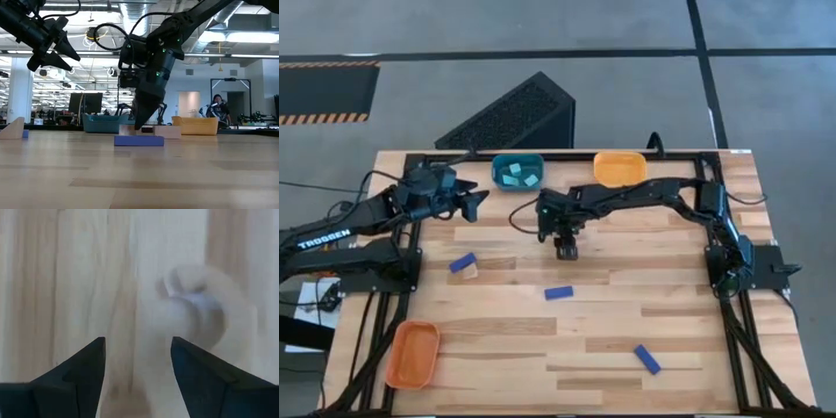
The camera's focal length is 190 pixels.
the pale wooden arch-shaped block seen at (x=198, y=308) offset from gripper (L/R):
4.6 centimeters to the right
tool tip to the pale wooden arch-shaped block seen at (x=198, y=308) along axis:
3.3 centimeters
